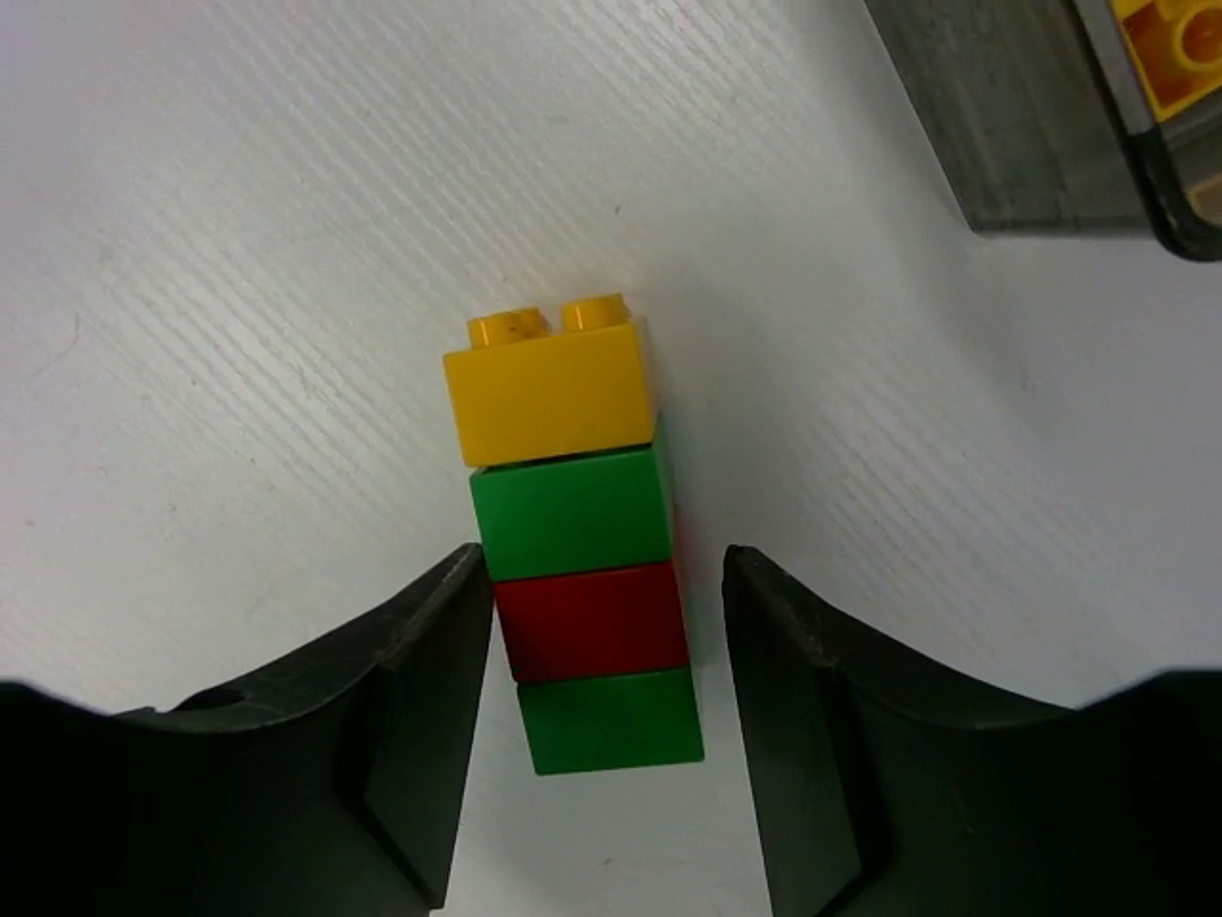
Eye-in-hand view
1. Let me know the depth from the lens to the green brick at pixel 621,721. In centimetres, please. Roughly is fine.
13 centimetres
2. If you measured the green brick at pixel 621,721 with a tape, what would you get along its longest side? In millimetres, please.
30 millimetres
